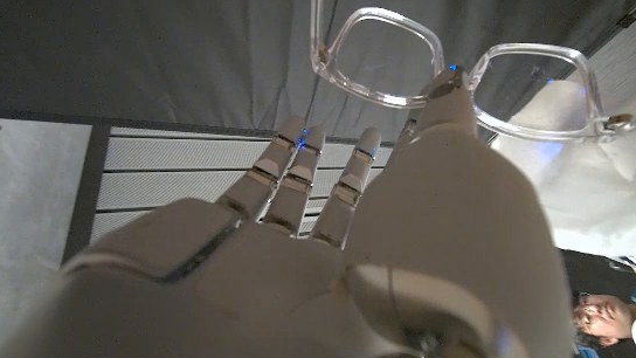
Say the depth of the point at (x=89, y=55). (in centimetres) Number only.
58.4
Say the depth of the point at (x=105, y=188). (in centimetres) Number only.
132.8
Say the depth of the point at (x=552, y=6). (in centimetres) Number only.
57.8
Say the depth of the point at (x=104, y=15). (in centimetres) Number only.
51.8
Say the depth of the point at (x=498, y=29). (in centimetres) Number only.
61.4
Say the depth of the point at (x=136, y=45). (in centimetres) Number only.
57.1
